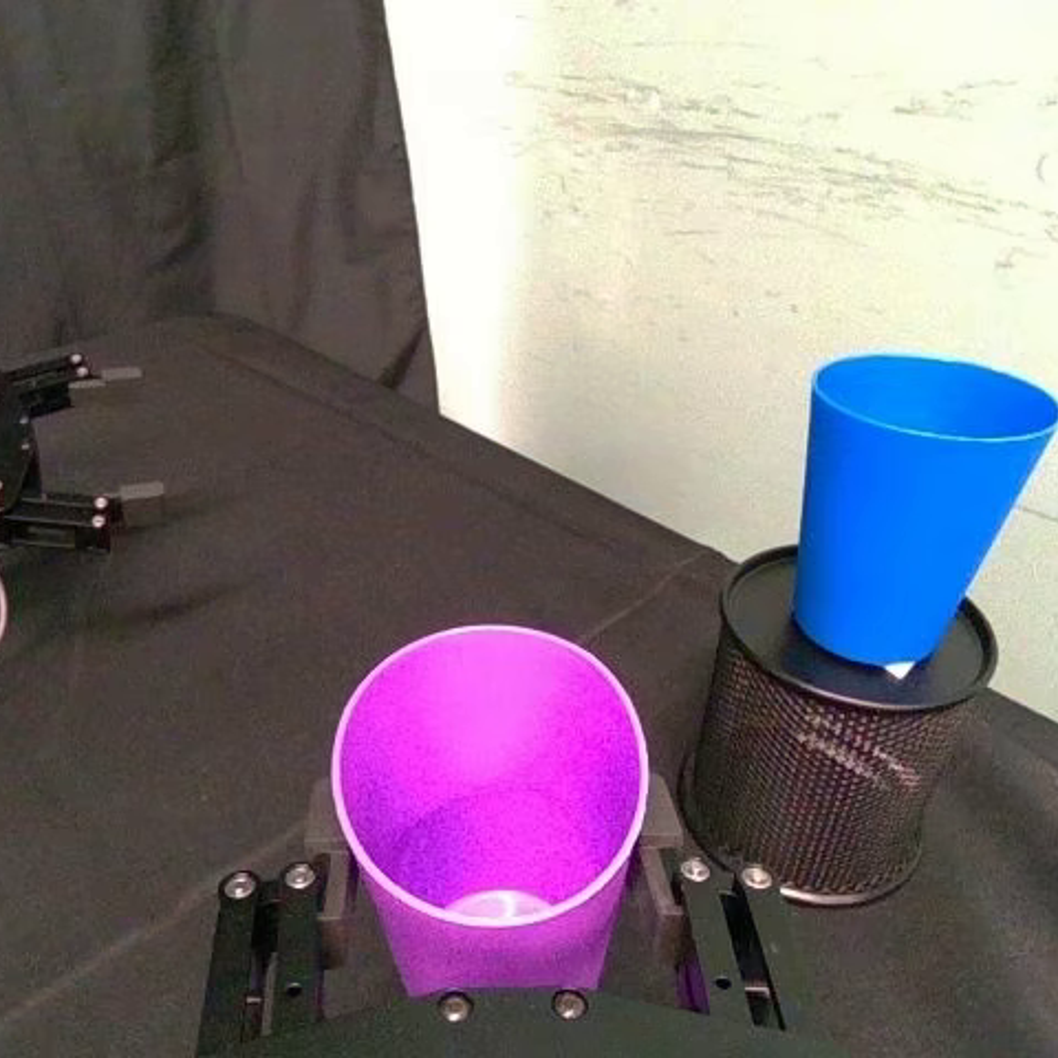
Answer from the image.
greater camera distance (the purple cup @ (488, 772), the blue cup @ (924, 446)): The blue cup.
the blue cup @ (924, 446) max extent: 93 mm.
